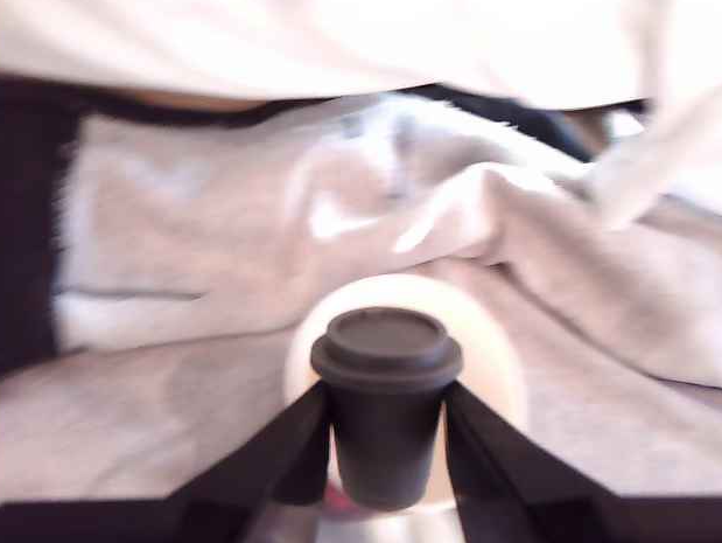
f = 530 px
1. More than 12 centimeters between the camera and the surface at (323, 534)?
Yep
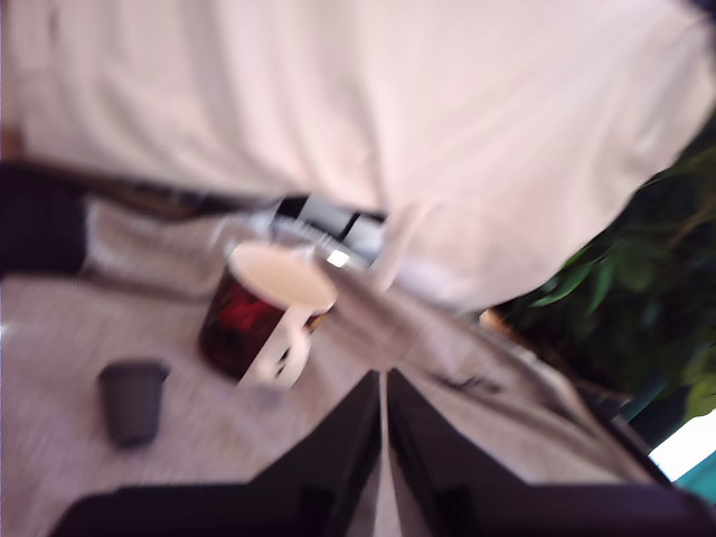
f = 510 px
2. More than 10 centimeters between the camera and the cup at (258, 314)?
Yep
